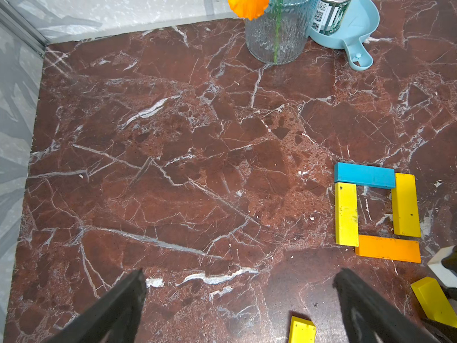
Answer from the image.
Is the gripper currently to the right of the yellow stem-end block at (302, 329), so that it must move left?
no
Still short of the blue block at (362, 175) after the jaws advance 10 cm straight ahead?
yes
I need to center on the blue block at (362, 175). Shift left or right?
right
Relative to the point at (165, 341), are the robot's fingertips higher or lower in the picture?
higher
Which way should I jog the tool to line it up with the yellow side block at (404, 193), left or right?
right
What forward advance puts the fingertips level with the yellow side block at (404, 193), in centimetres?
~19.1 cm
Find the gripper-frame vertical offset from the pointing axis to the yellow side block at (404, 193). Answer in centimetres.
down 7.9 cm
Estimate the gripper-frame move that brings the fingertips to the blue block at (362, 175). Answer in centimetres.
right 19.8 cm, down 5.9 cm, forward 21.1 cm
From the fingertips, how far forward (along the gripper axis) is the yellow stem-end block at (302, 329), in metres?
~0.078 m
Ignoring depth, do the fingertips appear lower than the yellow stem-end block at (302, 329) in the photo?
no
